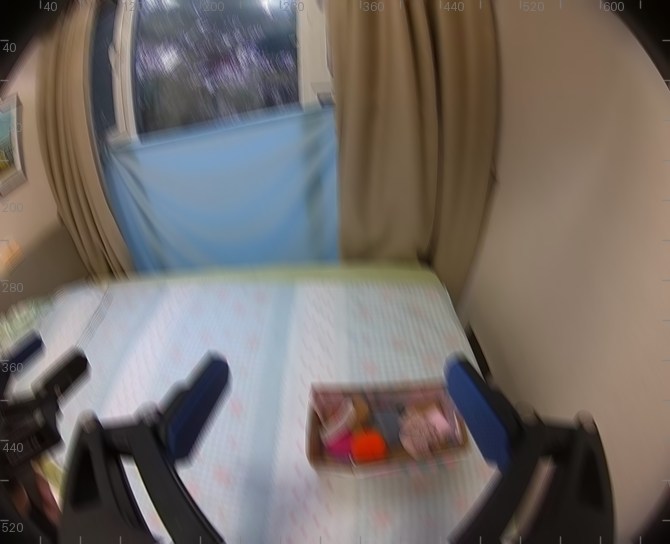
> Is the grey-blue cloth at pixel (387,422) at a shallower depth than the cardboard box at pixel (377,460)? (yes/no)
no
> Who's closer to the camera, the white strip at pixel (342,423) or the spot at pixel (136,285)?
white strip at pixel (342,423)
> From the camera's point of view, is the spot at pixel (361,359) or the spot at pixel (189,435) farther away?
spot at pixel (361,359)
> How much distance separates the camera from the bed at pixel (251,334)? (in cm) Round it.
72
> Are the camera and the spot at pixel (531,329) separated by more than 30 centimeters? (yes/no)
yes
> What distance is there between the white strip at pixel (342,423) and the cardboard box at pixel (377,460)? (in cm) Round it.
11
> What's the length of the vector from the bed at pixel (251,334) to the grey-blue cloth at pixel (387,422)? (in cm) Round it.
46
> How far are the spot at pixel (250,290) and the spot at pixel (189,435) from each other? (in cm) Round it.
84
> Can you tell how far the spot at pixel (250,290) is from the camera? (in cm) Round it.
87
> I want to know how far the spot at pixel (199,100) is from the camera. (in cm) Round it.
77
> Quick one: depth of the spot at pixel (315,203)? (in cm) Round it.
103
